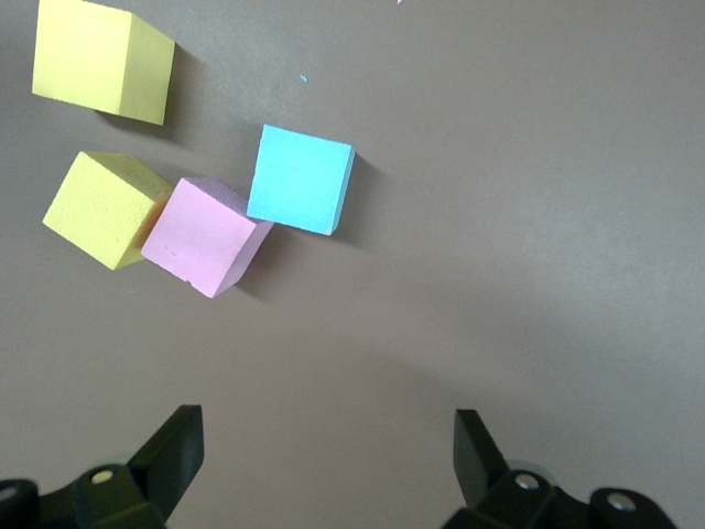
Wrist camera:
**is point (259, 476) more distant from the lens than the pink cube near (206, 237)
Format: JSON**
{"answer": true}

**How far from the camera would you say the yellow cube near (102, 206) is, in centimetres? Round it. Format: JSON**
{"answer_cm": 29}

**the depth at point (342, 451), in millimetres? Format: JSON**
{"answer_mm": 390}

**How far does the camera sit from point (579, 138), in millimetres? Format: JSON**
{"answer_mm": 325}

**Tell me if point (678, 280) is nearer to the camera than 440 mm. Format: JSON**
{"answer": true}

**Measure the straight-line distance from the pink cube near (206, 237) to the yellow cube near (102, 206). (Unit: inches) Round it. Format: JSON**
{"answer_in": 3}

